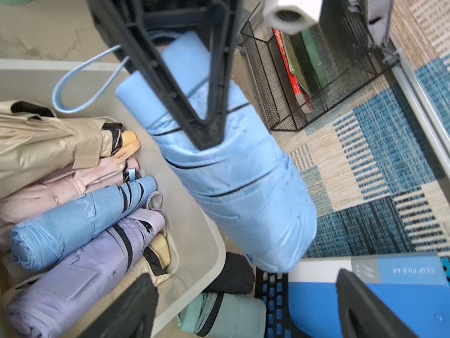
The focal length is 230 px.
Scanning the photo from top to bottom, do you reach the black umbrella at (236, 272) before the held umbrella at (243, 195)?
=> no
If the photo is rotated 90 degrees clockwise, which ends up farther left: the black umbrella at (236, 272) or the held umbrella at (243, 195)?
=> the black umbrella
